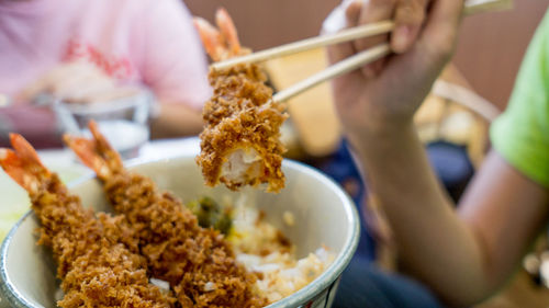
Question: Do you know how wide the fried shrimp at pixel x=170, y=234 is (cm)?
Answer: 3.1 centimeters.

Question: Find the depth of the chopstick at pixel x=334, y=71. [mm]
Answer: 295 millimeters.

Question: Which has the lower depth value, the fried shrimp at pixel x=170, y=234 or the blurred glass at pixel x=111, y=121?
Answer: The fried shrimp.

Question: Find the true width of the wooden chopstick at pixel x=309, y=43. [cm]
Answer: 0.5 centimeters.

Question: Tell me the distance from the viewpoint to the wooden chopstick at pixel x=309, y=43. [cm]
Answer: 29.0 centimeters.

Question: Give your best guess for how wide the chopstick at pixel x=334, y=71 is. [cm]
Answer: 0.6 centimeters.

